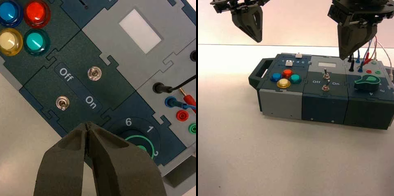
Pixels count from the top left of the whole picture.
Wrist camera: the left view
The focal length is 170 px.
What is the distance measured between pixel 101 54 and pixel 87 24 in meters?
0.040

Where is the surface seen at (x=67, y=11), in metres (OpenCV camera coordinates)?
(-0.037, -0.105, 0.207)

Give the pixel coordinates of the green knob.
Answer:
[141, 143]

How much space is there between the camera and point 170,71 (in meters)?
0.226

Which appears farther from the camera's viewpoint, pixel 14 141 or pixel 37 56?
pixel 14 141

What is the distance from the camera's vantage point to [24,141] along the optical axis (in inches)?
12.24

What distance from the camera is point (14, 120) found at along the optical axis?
30.5 centimetres

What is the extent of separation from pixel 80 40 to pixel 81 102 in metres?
0.077

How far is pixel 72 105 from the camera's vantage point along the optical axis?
0.222 meters

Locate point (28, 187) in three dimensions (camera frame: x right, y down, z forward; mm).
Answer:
(-134, 174, 323)

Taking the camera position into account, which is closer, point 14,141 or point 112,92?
point 112,92

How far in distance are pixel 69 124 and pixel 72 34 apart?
0.114 metres

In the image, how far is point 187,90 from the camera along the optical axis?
0.229 meters

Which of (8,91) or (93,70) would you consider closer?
(93,70)

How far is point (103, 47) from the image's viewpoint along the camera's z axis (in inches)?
8.50

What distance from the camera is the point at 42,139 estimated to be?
313mm

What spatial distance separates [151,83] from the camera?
0.741ft

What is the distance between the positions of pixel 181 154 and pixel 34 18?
25.2 cm
